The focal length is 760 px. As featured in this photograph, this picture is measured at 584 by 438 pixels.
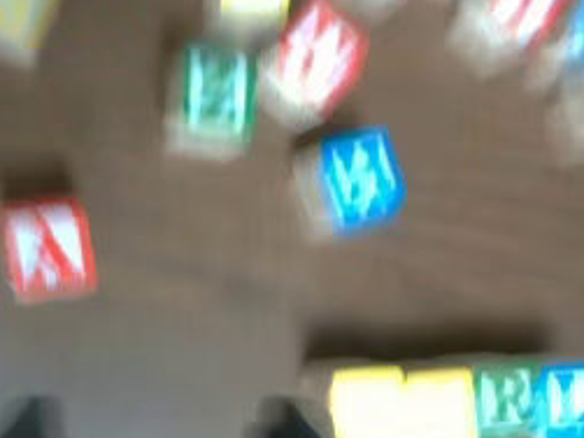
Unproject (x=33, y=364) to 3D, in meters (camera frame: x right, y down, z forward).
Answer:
(-0.100, 0.057, 0.286)

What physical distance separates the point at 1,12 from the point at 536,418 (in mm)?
265

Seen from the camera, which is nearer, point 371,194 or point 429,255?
point 371,194

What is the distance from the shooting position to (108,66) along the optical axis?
0.306 m

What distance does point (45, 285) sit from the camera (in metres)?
0.262

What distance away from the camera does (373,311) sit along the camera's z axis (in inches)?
13.53

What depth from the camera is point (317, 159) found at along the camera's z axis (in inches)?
12.12

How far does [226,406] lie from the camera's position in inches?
12.39

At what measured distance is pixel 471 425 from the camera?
1.055 feet

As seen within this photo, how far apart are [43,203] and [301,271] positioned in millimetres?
113

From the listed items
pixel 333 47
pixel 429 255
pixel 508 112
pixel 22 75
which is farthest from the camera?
pixel 508 112

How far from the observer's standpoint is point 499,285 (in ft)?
1.211

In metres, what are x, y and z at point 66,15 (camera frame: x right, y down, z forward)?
(-0.094, -0.085, 0.301)

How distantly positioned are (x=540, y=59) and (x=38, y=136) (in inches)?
9.60

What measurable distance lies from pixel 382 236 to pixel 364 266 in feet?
0.054

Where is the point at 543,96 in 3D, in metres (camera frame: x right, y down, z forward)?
(0.118, -0.060, 0.388)

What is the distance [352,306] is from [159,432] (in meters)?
0.099

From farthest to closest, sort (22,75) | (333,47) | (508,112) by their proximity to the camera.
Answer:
(508,112) → (333,47) → (22,75)

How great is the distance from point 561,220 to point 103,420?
0.233 m

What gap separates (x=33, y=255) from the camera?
10.26 inches

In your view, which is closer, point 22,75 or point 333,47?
point 22,75

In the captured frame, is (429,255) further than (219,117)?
Yes

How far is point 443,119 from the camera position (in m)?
0.366
